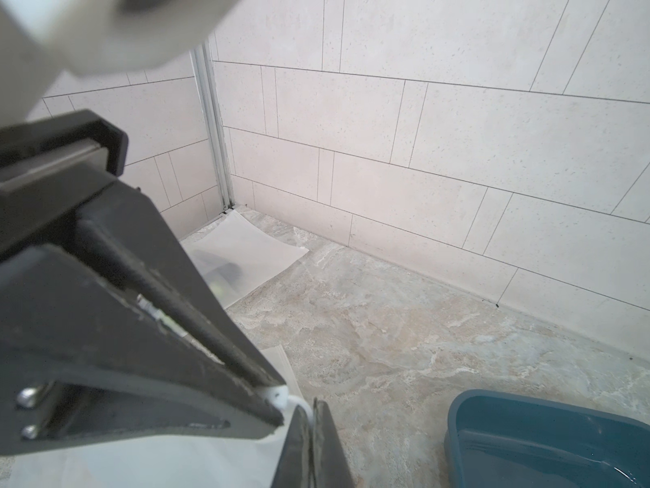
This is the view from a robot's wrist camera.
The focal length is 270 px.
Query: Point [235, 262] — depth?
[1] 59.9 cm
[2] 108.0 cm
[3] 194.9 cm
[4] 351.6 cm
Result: 1
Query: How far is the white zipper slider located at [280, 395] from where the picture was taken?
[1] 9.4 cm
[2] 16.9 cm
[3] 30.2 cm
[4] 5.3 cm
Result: 1
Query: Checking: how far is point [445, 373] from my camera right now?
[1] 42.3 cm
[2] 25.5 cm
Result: 1
